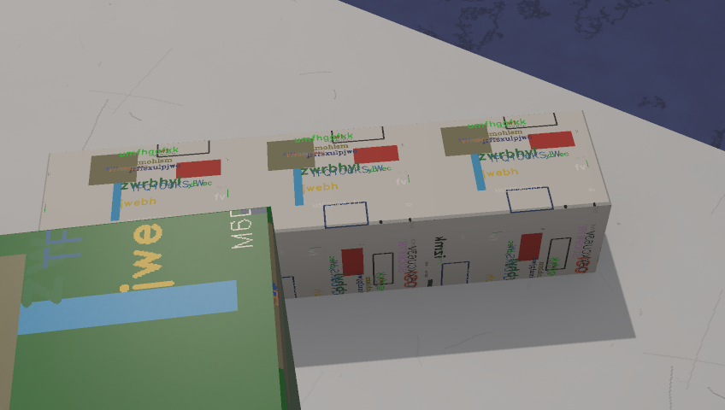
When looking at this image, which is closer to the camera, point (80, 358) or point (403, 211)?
point (80, 358)

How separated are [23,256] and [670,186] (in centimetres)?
28.7

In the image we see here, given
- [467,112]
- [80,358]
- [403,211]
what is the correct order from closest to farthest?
[80,358] < [403,211] < [467,112]

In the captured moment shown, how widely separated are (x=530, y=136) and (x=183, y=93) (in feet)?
0.521

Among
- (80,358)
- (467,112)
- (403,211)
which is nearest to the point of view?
(80,358)

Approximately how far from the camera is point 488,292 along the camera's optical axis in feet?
1.266

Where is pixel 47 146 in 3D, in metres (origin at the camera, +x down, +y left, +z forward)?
(-0.024, 0.130, 0.438)

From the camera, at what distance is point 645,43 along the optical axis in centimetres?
183.6

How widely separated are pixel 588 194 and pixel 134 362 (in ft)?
0.712

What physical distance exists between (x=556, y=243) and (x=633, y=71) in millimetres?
1493

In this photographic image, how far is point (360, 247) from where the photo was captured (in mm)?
365

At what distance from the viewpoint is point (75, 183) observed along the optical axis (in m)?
0.371

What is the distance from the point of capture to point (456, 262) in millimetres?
377

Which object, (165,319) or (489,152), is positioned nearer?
(165,319)

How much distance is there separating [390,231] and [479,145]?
0.047 metres

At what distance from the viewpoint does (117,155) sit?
378mm

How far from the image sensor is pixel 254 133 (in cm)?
44.0

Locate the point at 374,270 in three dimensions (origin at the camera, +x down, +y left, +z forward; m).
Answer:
(0.023, -0.004, 0.376)

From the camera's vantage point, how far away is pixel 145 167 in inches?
14.73

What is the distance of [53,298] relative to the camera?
189 millimetres

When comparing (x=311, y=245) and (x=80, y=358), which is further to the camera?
(x=311, y=245)

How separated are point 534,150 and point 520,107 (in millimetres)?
74

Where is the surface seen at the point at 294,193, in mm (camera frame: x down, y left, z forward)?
(-4, 23, 365)
